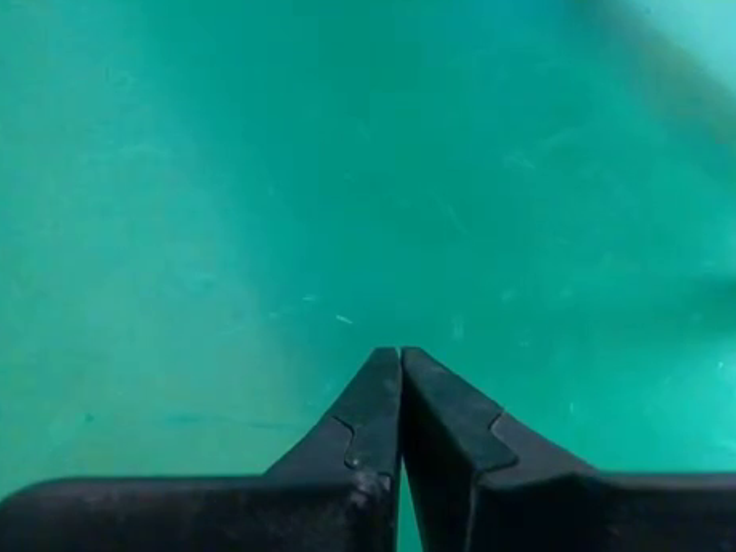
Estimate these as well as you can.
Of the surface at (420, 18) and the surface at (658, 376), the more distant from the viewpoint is the surface at (420, 18).
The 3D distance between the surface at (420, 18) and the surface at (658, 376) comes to 18 cm.
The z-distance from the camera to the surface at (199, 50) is 21 cm.
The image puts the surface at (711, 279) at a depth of 18 cm.
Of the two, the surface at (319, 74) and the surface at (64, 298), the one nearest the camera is the surface at (64, 298).
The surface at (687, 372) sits 16 cm from the camera.
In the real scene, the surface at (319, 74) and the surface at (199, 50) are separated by 5 cm, point to point.
